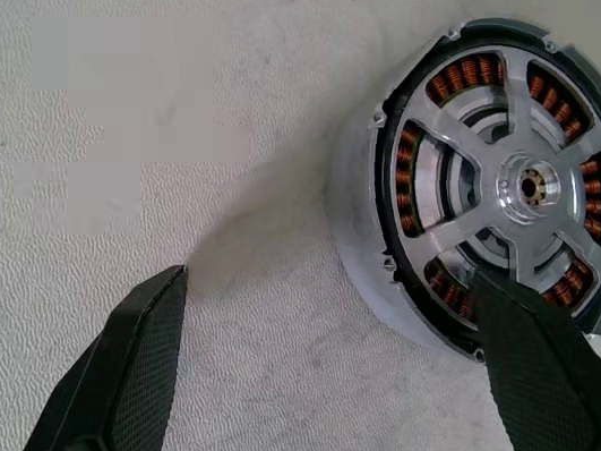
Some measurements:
**What's the distance to the surface at (574, 127) from the camera position? Round it. Say it as you would aloud.**
thirteen centimetres

**What is the distance between the camera and the surface at (24, 65)? Round it. Say it as you would aloud.**
ten centimetres

**farther from camera: the surface at (44, 10) than the surface at (360, 376)?**
no

**I'm checking: the surface at (520, 102) further than 7 centimetres from the camera?**
yes

**what depth is the surface at (418, 68) at
Round it. Say it as you would aloud.**
eleven centimetres

**Tell me how far into the scene the surface at (41, 86) sits, measured from the camera. Round it. Say it as you would aloud.**
ten centimetres

**Give me the direct distance from the surface at (418, 68) to the surface at (44, 10). Round it. Say it as you would aloud.**
nine centimetres

